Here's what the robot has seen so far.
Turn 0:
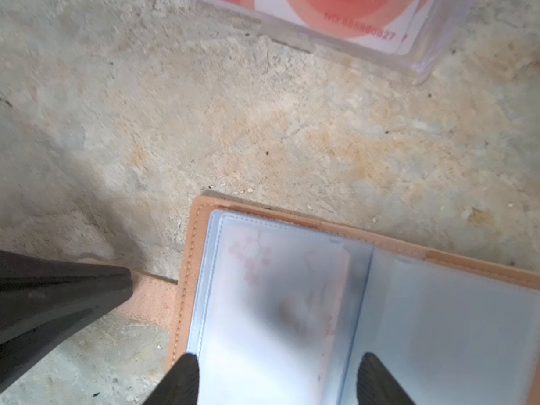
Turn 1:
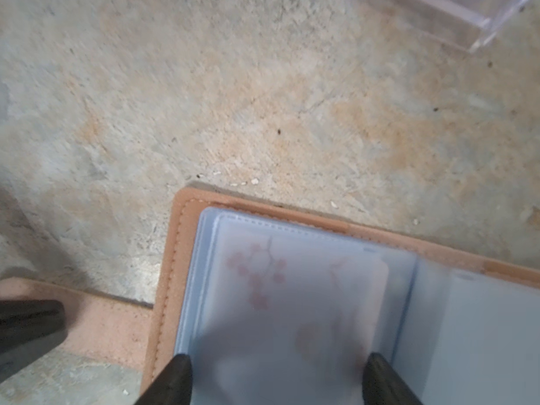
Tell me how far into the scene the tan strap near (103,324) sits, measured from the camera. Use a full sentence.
The tan strap near (103,324) lies at roughly 10.7 cm from the camera.
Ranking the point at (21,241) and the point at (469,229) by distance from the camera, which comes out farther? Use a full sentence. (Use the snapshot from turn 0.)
Out of the point at (21,241) and the point at (469,229), the one further from the camera is the point at (21,241).
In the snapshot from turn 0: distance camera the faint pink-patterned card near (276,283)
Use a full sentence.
From where the picture was taken, the faint pink-patterned card near (276,283) is about 13.0 cm away.
